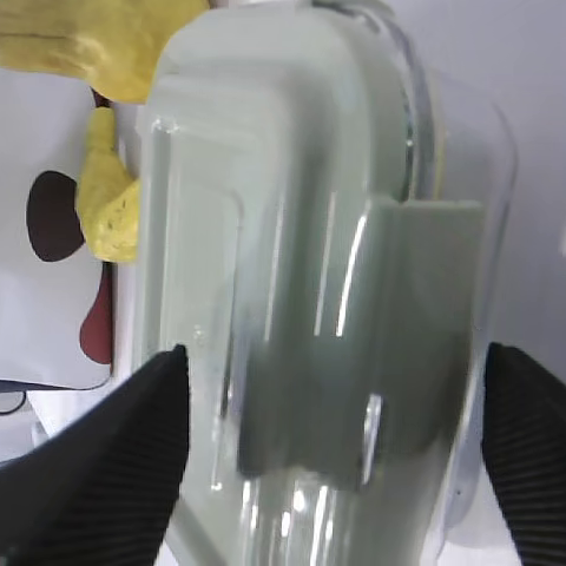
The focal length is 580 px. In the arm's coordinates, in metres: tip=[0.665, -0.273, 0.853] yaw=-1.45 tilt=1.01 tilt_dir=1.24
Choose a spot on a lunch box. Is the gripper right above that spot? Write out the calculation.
Lunch box: pixel (314, 296)
Going straight down, the gripper lands at: (333, 383)
Gap right in the image: about 0.012 m (as if seen from straight overhead; perspective puts the point's pixel left of the landing spot)
Gap up in the image: about 0.020 m
Image right, in the arm's axes = (cos(yaw), sin(yaw)) = (cos(-1.45), sin(-1.45)) = (0.121, -0.993)
Image up, in the arm's axes = (-sin(yaw), cos(yaw)) = (0.993, 0.121)
Move = gap right * image right + gap up * image up = 0.012 * (0.121, -0.993) + 0.020 * (0.993, 0.121) = (0.021, -0.009) m
Target = tip + move = (0.665, -0.273) + (0.021, -0.009) = (0.686, -0.282) m
Length of the move = sqrt(0.021^2 + (-0.009)^2) = 0.023 m
Lined up (within 0.02 m)? 0.023 >= 0.02, so no
